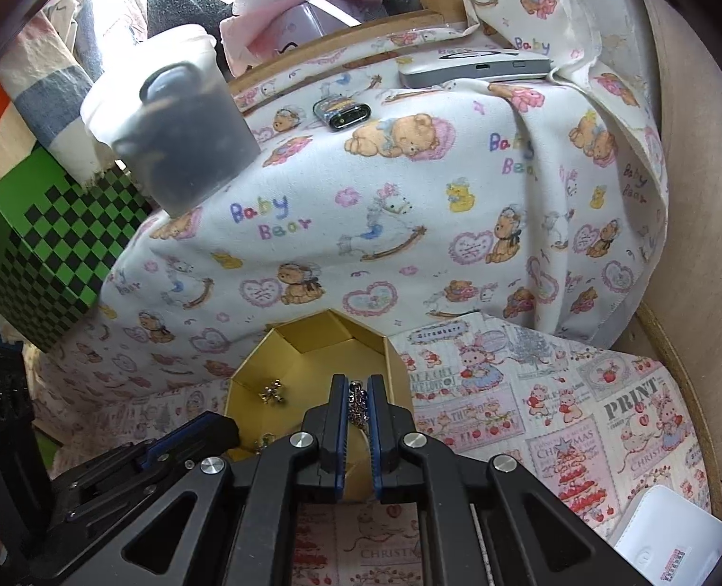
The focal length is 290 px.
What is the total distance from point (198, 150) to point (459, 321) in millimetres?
209

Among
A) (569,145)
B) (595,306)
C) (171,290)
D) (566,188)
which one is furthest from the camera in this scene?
(595,306)

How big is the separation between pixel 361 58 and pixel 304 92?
53 mm

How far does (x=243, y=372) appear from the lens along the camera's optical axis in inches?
7.74

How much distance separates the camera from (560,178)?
11.6cm

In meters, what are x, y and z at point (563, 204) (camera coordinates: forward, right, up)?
(0.123, 0.108, 0.049)

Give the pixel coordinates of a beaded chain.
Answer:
(358, 406)

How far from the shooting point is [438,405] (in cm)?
17.0

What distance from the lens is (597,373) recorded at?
0.150m

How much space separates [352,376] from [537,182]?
0.170 m

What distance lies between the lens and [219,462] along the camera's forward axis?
0.204 ft

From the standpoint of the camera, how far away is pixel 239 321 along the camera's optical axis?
198 mm

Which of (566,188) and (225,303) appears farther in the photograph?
(225,303)

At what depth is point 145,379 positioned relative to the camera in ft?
0.820

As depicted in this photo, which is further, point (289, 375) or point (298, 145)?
point (289, 375)

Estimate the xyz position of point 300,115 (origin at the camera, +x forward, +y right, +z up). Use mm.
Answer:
(191, -46, 138)

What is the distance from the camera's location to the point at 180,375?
0.796 feet

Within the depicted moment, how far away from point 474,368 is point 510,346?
32 mm
